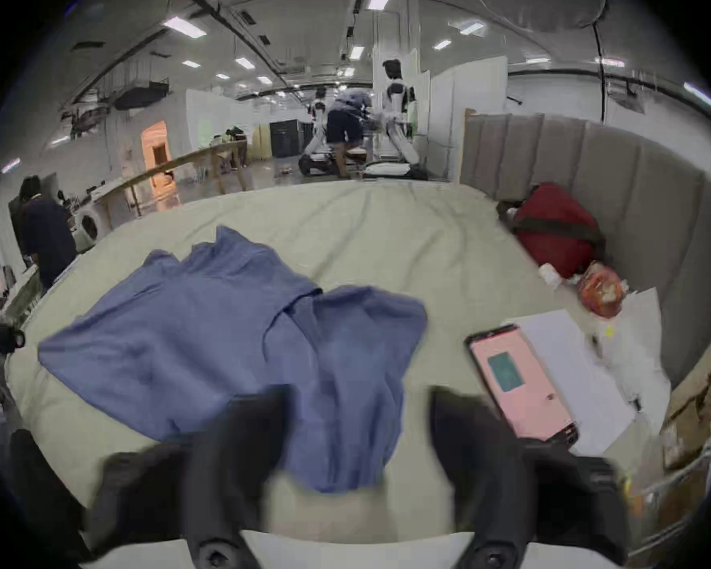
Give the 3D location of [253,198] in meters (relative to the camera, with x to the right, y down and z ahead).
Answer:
(-0.393, -0.332, 0.783)

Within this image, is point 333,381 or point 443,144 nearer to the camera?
point 333,381

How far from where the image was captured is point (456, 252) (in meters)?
0.391

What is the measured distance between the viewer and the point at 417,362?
0.722ft

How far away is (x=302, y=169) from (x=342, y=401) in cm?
381.4

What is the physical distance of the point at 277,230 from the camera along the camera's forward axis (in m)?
0.491

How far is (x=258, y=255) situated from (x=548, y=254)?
0.544 m

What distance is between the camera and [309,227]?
1.614ft

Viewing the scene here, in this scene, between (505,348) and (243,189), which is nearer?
(505,348)

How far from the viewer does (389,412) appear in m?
0.173

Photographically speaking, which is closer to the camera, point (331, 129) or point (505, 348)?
point (505, 348)

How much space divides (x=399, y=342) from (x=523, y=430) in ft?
0.520

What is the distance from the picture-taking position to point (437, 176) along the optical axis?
312.4 cm

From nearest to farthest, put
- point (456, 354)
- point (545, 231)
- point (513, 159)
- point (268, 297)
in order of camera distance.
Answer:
1. point (456, 354)
2. point (268, 297)
3. point (545, 231)
4. point (513, 159)

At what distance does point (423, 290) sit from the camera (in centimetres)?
31.0

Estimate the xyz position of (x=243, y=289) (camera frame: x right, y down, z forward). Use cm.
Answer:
(-15.7, 0.7, 29.3)

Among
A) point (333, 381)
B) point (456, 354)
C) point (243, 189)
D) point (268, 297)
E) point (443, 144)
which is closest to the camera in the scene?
point (333, 381)

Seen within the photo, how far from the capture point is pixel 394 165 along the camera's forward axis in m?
2.181

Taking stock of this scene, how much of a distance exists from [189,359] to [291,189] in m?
0.813

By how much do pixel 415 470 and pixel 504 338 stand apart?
178 mm

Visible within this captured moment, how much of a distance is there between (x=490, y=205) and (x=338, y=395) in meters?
0.757

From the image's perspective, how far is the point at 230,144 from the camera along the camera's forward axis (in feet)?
5.084

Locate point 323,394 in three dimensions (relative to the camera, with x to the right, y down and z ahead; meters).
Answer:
(-0.029, 0.097, 0.183)
